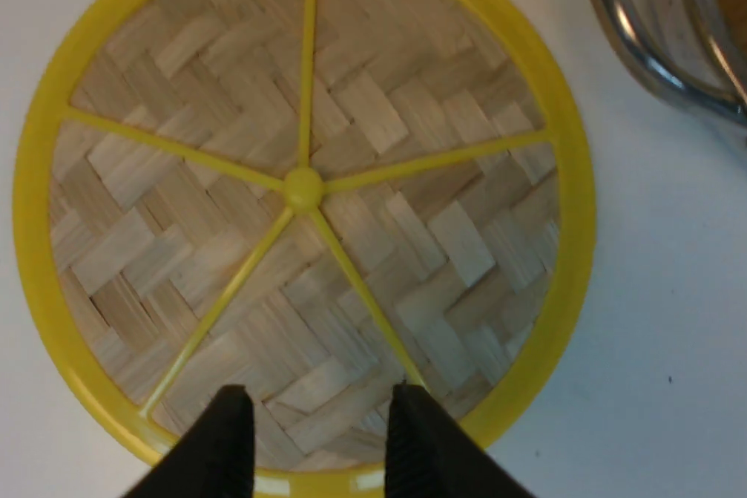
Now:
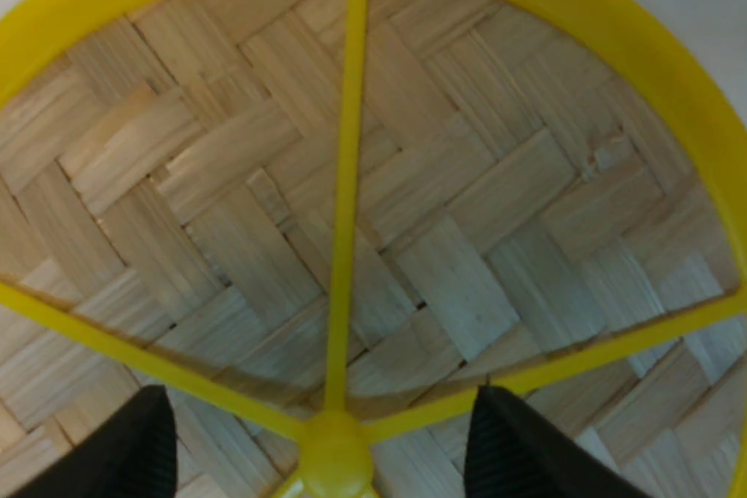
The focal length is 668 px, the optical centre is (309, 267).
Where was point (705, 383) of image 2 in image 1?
[528, 183]
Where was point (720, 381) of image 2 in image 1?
[538, 183]
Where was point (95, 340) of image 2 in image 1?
[166, 144]
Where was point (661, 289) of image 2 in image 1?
[493, 121]
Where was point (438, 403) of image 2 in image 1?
[363, 173]
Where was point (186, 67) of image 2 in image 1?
[219, 1]
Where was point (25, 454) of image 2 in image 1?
[122, 219]
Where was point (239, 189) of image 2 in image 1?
[248, 61]
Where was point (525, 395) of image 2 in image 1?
[414, 173]
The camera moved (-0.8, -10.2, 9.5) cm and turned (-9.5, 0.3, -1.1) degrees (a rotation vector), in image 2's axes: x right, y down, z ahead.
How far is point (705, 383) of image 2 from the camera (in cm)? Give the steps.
Same point in image 1: (528, 183)
Lens distortion: small
With the camera's turn undone = (528, 183) rotated by (9.5, -0.3, 1.1) degrees = (534, 72)
Disparity in y = 72 - 383 = -311 px
Pixels from centre = 72 - 267 = -195 px
Depth = (focal length × move down - pixels from centre × move ahead) / disparity = (668 × (-10.2) - (-195) × 9.5) / (-311) = (-6813.6 - (-1852.5)) / (-311) = -4961.1 / (-311) = 16.0 cm
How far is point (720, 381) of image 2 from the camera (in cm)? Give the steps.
Same point in image 1: (538, 183)
Lens distortion: small
With the camera's turn undone = (538, 183) rotated by (9.5, -0.3, 1.1) degrees = (545, 72)
Disparity in y = 72 - 381 = -309 px
Pixels from centre = 72 - 267 = -195 px
Depth = (focal length × move down - pixels from centre × move ahead) / disparity = (668 × (-10.2) - (-195) × 9.5) / (-309) = (-6813.6 - (-1852.5)) / (-309) = -4961.1 / (-309) = 16.1 cm
